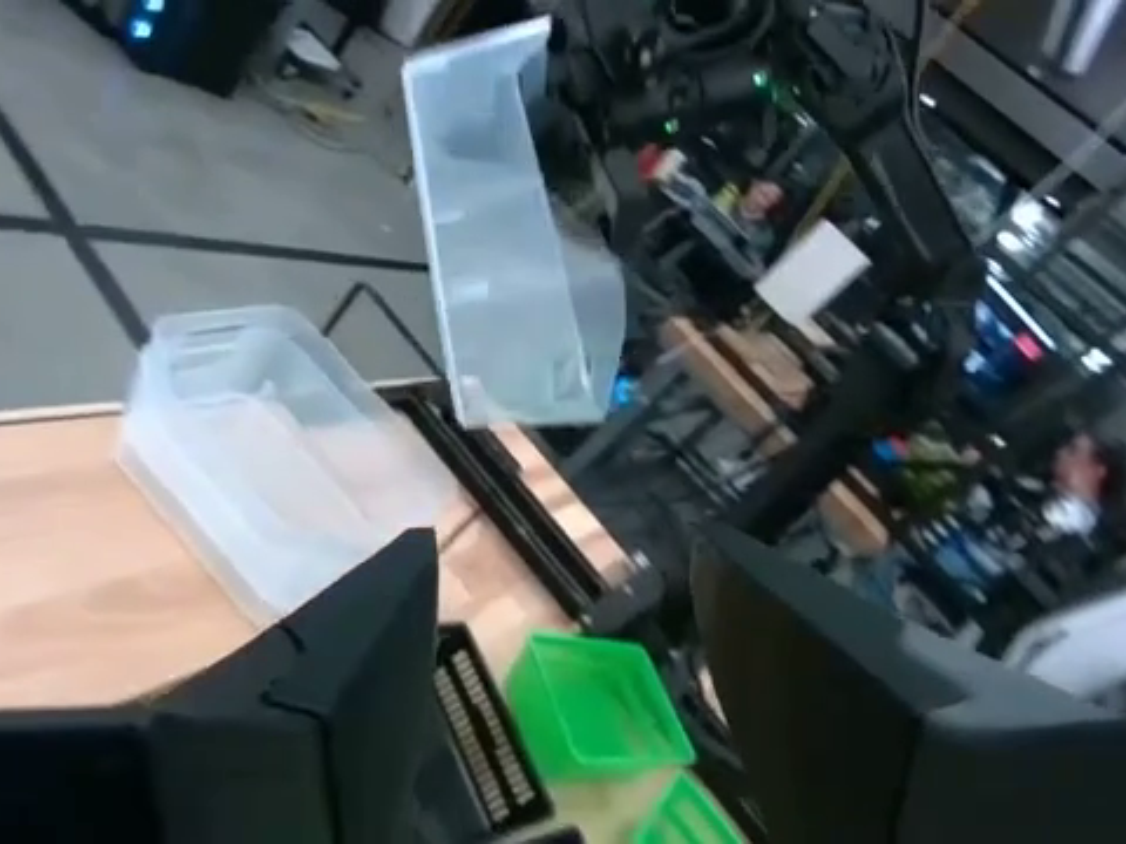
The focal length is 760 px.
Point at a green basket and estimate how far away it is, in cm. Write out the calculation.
Position in the image: (589, 702)
Opposite edges: (593, 638), (604, 776)
Size in the image = sqrt((604 - 593)**2 + (776 - 638)**2) = 138 px
True size ~ 11.7 cm
Depth = focal length * true size / size in the image = 760 * 11.7 / 138 = 64.4 cm
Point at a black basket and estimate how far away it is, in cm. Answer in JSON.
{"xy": [505, 784], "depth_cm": 54.8}
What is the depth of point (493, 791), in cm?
55.1
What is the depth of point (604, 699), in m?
0.690
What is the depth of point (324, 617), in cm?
7.6
